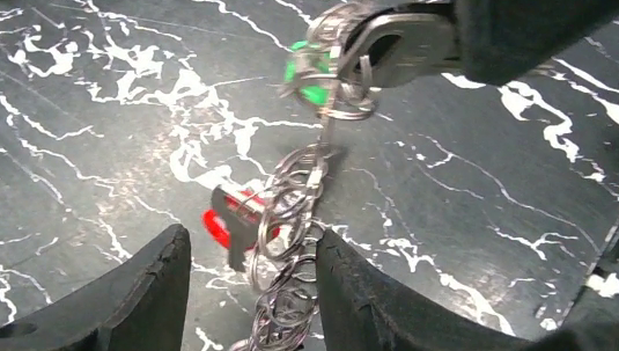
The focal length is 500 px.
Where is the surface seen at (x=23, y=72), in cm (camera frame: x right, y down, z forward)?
(-18.0, -6.5, 29.8)

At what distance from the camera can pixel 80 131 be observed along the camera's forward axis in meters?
0.28

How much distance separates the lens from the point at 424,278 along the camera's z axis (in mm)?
265

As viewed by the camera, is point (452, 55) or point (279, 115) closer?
point (452, 55)

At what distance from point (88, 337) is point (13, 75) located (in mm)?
292

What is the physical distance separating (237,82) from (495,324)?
0.638ft

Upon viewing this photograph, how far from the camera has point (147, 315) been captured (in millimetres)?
90

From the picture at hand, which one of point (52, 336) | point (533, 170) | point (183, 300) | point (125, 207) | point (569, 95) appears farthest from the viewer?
point (569, 95)

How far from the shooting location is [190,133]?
0.947ft

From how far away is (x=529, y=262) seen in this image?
0.27 metres

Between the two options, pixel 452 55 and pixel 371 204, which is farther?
pixel 371 204

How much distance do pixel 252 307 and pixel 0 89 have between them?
20.7 centimetres

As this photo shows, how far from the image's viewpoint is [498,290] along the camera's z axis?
26.5cm

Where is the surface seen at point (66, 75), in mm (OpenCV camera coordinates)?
(-152, -62, 299)

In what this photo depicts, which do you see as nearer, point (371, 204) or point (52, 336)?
point (52, 336)

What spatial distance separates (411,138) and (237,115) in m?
0.10

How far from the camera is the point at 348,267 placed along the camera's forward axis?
0.360 feet

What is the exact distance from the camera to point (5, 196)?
0.27 metres

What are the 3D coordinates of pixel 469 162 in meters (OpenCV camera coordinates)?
(0.089, -0.007, 0.292)

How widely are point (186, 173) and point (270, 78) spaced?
78 mm

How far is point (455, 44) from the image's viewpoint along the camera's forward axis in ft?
0.34

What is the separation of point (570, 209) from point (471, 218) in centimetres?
5.5

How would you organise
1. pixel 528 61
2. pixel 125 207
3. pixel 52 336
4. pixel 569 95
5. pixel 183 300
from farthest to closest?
pixel 569 95 → pixel 125 207 → pixel 183 300 → pixel 528 61 → pixel 52 336
